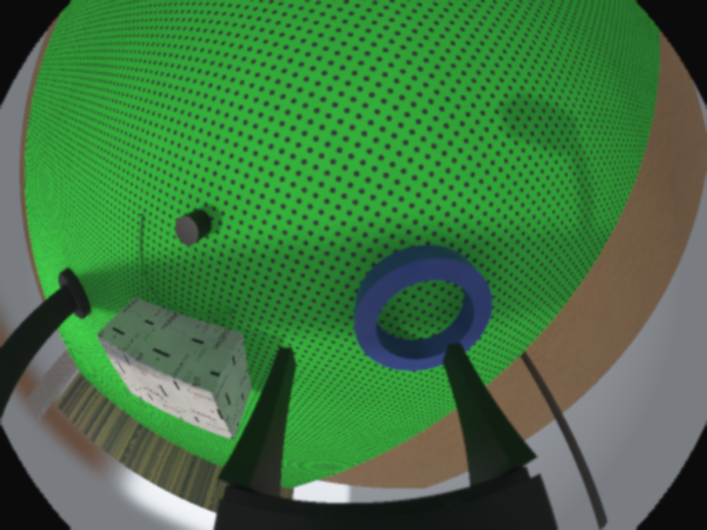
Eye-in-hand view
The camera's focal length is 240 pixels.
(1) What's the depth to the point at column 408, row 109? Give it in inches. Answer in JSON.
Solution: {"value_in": 5}
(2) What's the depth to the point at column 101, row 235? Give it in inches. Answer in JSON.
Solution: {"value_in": 6}
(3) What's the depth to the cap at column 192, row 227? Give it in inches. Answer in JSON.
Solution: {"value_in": 6}
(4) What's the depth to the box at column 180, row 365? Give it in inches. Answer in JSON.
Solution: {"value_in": 6}
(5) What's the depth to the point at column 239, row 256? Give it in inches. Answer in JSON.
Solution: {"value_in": 7}
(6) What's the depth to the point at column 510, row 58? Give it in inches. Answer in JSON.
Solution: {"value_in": 4}
